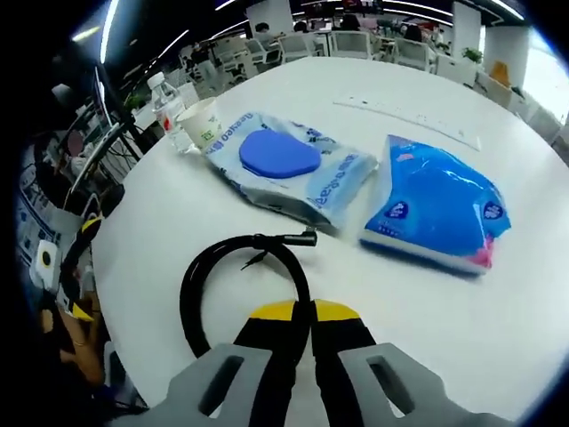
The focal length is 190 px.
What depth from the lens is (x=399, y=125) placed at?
25.3cm

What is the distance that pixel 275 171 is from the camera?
198 mm

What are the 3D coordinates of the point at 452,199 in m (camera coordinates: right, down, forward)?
(0.106, -0.011, 0.100)

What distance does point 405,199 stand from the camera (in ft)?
0.381

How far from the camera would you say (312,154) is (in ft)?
0.706

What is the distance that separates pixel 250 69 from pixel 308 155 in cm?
363.2

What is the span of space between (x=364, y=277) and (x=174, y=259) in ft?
0.670

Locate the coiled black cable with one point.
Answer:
(240, 267)

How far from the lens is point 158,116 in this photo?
0.229 metres

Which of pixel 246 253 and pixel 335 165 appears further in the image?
pixel 335 165

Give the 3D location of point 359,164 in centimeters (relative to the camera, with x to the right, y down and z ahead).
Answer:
(6.3, -5.6, 19.1)

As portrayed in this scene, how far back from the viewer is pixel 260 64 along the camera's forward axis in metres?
2.421

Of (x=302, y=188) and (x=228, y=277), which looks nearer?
(x=228, y=277)

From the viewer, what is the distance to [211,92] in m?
2.982

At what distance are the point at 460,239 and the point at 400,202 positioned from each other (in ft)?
0.191

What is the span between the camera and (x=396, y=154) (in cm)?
13.5

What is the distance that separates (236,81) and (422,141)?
14.144ft

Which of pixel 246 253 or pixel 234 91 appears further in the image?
pixel 234 91
